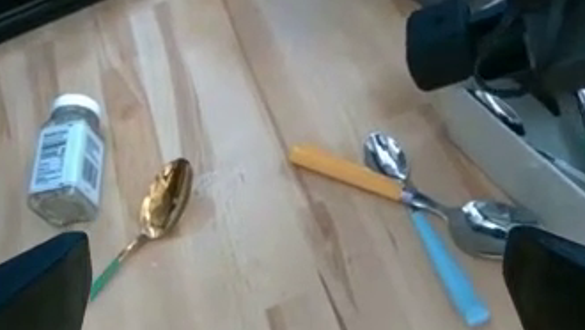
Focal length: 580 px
How much distance separates the camera from the surface at column 197, row 254?
429 millimetres
Please determine how far apart the surface at column 197, row 254 and the surface at column 474, row 313 are.
196 millimetres
i need the depth for the surface at column 298, row 316
387 millimetres
Which is farther out, the surface at column 332, row 0 or the surface at column 328, row 153?
the surface at column 332, row 0
The surface at column 474, row 313 or the surface at column 578, row 43, farther from camera?
the surface at column 474, row 313
So how far is the surface at column 578, row 43 from the surface at column 328, row 153?
205 millimetres
